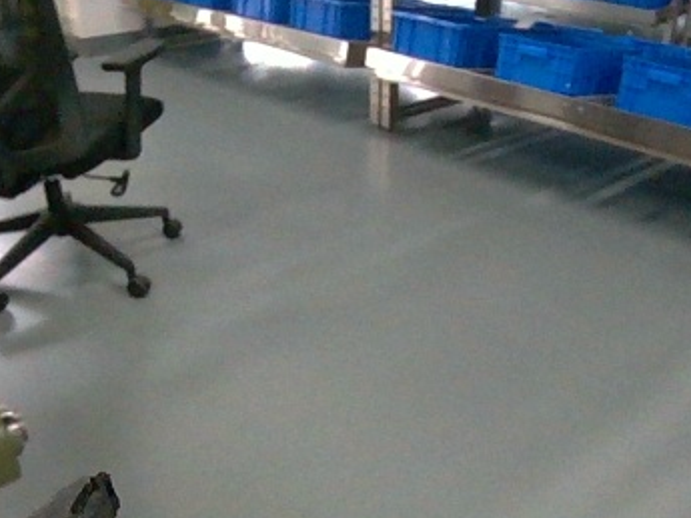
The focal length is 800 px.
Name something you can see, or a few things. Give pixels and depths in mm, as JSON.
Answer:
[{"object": "black office chair", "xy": [5, 41], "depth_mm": 1857}, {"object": "bottom shelf", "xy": [669, 131], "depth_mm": 2317}]

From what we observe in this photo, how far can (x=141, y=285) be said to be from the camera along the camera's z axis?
84.22 inches

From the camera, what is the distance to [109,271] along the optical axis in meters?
2.29

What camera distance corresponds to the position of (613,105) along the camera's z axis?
8.231ft

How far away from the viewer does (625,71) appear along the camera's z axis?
2450 mm
